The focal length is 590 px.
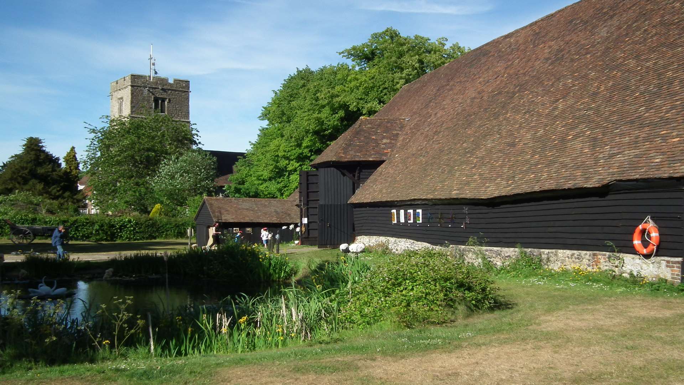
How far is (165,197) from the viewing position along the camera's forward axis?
51.1 metres

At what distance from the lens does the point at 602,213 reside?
12.8m

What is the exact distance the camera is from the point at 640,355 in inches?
269

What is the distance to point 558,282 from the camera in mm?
12727

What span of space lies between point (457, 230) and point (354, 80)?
58.5 ft

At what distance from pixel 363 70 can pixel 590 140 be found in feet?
79.6

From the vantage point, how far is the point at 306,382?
6262 millimetres

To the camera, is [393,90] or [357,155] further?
[393,90]

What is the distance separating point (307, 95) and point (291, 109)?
5.48 metres

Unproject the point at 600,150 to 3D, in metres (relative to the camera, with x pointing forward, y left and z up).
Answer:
(13.12, -5.74, 0.94)

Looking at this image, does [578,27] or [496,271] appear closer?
[496,271]

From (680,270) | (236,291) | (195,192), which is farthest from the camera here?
(195,192)

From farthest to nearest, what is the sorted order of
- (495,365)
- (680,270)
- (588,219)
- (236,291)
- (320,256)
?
(320,256), (236,291), (588,219), (680,270), (495,365)

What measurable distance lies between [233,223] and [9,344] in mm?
26259

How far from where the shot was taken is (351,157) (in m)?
25.6

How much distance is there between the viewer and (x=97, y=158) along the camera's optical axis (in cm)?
5697

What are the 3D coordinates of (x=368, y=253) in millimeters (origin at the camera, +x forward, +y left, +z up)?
(21438, -965, -2234)

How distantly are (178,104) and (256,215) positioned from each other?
4045 cm

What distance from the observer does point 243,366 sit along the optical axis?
23.4 ft

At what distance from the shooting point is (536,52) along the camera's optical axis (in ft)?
66.6

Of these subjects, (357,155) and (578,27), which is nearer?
(578,27)

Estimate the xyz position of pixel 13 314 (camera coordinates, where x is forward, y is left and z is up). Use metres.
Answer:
(8.74, 4.87, -1.81)

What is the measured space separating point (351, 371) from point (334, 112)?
27.9m
